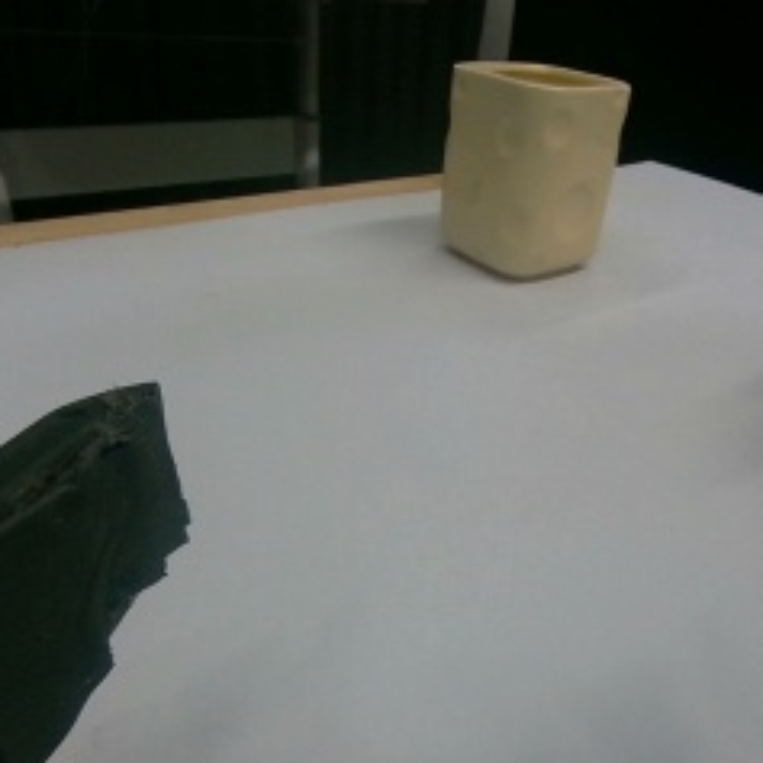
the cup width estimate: 9.9 centimeters
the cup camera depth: 36.2 centimeters
